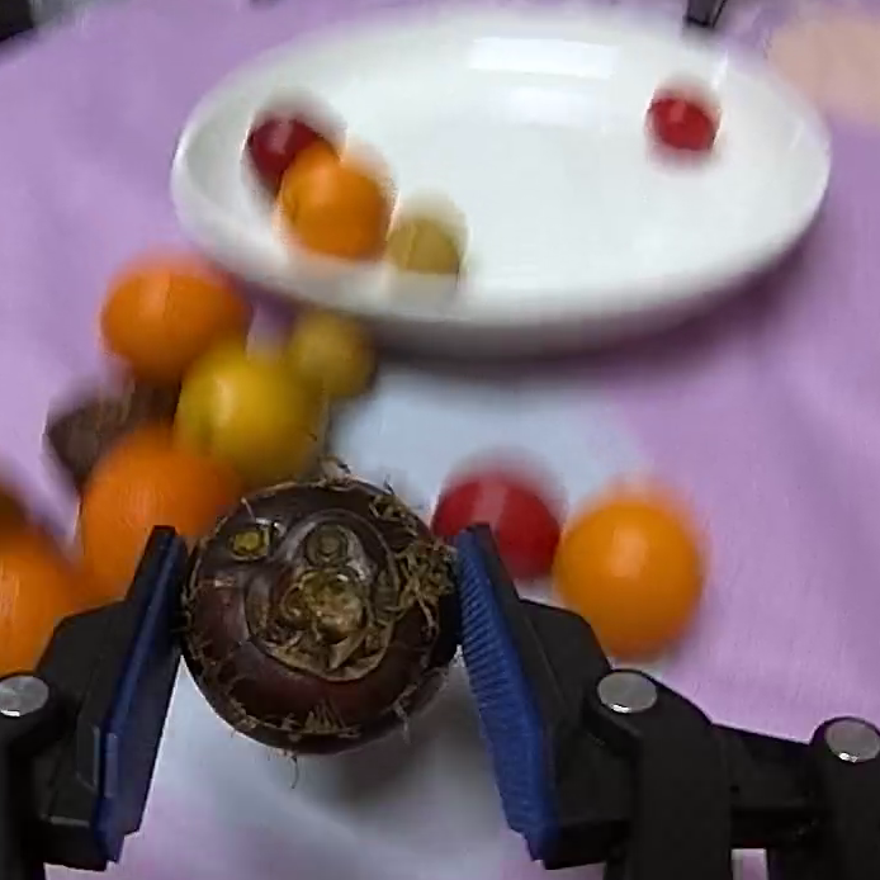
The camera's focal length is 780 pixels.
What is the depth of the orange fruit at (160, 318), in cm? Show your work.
Actual size ≈ 4.0 cm
Edges: (110, 352), (224, 277)
Size in pixels = √((224 - 110)² + (352 - 277)²) = 136 px
Depth = focal length × actual size / size in pixels = 780 × 4.0 / 136 = 22.9 cm
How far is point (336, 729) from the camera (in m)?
0.10
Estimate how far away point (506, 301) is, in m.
0.20
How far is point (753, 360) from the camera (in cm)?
21.6
